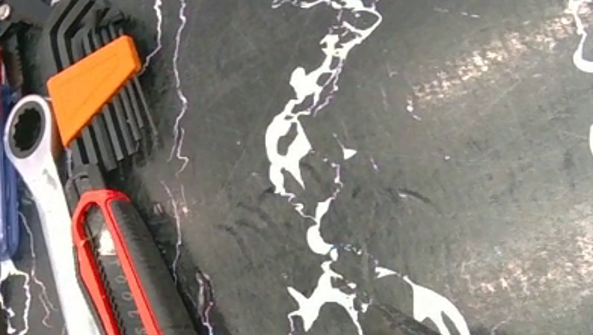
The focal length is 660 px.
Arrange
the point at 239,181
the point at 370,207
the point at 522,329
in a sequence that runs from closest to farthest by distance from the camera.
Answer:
the point at 522,329
the point at 370,207
the point at 239,181

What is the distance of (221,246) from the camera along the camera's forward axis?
225 mm

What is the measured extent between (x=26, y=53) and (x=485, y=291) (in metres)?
0.236

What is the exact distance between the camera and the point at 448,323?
7.20 inches

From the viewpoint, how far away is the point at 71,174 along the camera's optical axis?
25.2cm

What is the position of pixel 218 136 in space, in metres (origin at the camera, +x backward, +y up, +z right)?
(-0.236, 0.011, -0.029)

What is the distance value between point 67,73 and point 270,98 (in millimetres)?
95

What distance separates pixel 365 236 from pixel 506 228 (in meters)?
0.039

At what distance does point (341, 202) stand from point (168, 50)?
100 mm

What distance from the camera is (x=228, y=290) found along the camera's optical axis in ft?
0.718

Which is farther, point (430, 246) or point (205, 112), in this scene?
point (205, 112)

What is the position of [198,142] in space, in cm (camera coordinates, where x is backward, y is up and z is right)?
(-23.9, 0.9, -3.6)

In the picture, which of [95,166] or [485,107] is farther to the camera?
[95,166]

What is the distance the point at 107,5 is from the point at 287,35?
0.078 metres

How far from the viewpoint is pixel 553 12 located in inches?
7.49

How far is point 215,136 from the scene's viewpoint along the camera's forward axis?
9.31 inches

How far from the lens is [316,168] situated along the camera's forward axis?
0.700ft

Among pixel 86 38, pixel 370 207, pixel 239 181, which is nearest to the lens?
pixel 370 207

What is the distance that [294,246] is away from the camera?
211mm

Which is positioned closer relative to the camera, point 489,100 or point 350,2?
point 489,100

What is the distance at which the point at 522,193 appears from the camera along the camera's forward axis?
182mm

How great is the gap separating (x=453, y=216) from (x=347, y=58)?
0.204 feet

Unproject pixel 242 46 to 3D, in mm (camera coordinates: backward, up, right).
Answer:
(-239, 43, -20)
